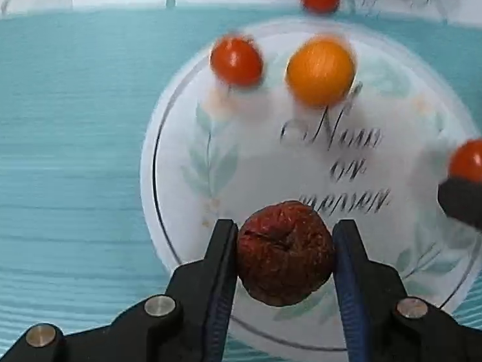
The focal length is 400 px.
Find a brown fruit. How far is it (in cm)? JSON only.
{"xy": [286, 249], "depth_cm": 10.4}
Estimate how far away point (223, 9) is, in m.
0.251
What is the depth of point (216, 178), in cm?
19.7
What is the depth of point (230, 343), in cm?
16.1
